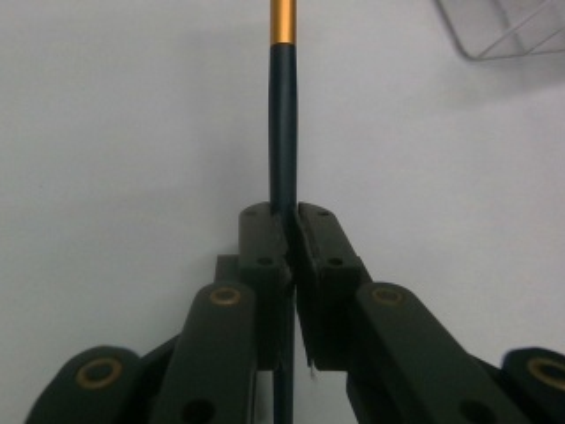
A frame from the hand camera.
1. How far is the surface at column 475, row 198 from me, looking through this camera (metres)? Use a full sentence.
The estimated depth of the surface at column 475, row 198 from the camera is 0.172 m.
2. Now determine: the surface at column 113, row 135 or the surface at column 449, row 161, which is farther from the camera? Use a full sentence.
Between the surface at column 113, row 135 and the surface at column 449, row 161, the object deeper in the scene is the surface at column 449, row 161.
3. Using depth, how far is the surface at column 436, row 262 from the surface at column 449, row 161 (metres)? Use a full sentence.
Going straight from the surface at column 436, row 262 to the surface at column 449, row 161 covers 0.047 m.
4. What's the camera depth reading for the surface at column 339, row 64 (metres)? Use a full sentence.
The camera sees the surface at column 339, row 64 at a depth of 0.167 m.
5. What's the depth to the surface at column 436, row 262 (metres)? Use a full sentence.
From where the picture was taken, the surface at column 436, row 262 is about 0.155 m away.
